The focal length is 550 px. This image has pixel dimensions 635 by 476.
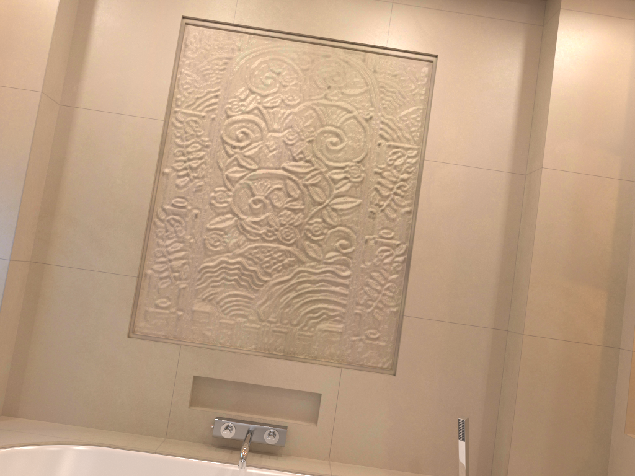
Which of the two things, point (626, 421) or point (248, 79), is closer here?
point (626, 421)

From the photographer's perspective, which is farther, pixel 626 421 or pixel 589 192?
pixel 589 192

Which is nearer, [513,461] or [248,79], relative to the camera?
[513,461]

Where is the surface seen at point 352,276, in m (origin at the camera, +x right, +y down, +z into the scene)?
(0.14, 0.15, 2.23)

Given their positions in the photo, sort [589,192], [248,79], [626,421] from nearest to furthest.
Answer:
[626,421] → [589,192] → [248,79]

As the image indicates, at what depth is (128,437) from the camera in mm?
2083

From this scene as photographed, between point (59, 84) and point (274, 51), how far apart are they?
0.87 m

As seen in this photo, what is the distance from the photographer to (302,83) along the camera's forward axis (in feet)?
7.49

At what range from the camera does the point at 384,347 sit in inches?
87.0

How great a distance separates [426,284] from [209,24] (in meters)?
1.39

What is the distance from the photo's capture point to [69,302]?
2.16 meters

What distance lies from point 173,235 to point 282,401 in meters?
0.80

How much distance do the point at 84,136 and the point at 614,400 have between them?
2.29 meters

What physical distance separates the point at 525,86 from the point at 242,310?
4.88 feet

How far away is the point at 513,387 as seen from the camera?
2.07 meters

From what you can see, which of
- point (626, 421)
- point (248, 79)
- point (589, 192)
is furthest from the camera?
point (248, 79)

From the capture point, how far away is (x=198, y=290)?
2.21m

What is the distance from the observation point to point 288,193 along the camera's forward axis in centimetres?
225

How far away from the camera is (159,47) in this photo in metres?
2.25

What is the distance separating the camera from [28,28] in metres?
2.09

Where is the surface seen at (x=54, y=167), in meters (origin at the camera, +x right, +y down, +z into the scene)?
(-1.05, -0.28, 2.20)

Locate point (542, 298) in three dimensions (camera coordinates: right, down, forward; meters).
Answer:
(0.85, 0.23, 2.07)

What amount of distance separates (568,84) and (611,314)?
90 centimetres
